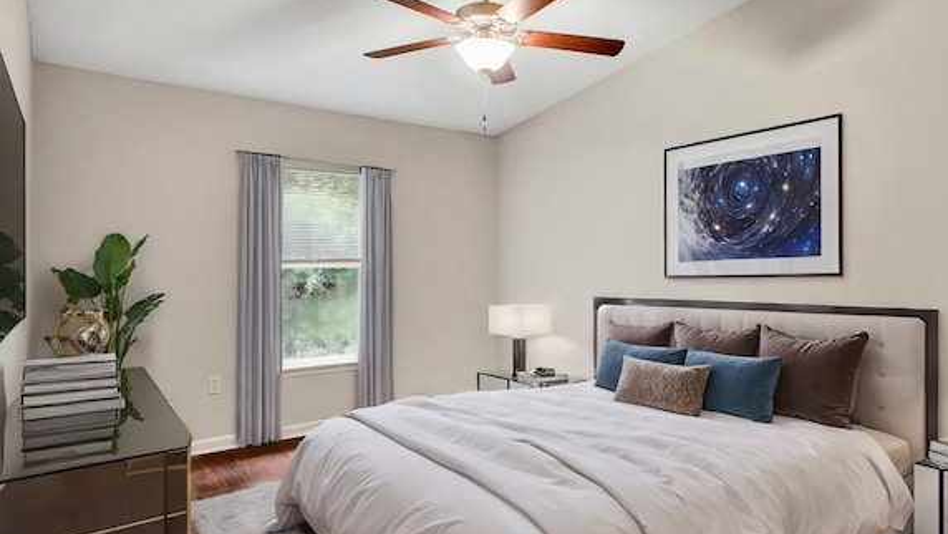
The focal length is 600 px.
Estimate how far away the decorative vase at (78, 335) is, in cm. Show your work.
Edges: (45, 337), (110, 337)
Actual span ≈ 29.1 cm
Span in the image = 110 - 45 = 65 px
Distance from the camera = focal length * actual span / span in the image = 600 * 29.1 / 65 = 268.6 cm
